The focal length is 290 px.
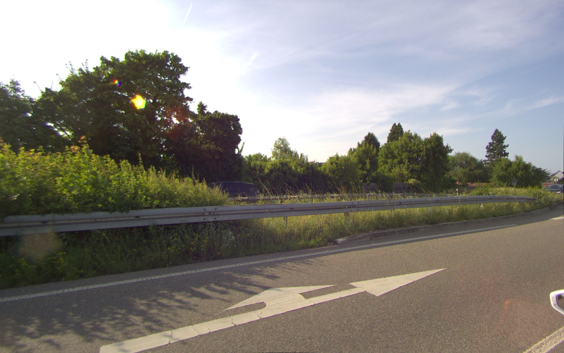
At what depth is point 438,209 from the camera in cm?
960

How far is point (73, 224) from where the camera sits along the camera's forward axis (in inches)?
189

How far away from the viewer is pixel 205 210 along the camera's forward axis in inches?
234

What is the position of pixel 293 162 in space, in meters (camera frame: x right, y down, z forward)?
(1.01, -1.67, 31.19)

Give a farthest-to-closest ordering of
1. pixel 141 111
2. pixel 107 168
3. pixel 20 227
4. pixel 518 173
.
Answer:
pixel 518 173 → pixel 141 111 → pixel 107 168 → pixel 20 227

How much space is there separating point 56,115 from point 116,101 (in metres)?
5.15

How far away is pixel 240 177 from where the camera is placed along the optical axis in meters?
26.9

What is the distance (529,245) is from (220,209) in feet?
22.8

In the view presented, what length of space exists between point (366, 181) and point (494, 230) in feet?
94.4

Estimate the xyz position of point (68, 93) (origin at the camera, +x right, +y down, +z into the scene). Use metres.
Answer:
(-14.61, -5.49, 19.54)

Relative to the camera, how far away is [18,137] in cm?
1866

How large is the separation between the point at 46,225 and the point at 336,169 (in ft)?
96.6

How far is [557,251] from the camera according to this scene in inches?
237

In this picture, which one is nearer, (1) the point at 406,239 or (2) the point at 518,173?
(1) the point at 406,239

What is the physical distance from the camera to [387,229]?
7.53 m

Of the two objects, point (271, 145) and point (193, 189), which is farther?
point (271, 145)

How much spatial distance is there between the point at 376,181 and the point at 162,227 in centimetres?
3492

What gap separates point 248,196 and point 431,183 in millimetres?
40009

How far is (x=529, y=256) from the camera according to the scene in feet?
18.4

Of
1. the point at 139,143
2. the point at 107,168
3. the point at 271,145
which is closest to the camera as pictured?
the point at 107,168

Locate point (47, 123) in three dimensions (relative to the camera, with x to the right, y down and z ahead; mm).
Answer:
(-15838, -3496, 19315)

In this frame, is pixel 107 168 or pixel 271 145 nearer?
pixel 107 168

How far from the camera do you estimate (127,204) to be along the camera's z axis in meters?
5.17
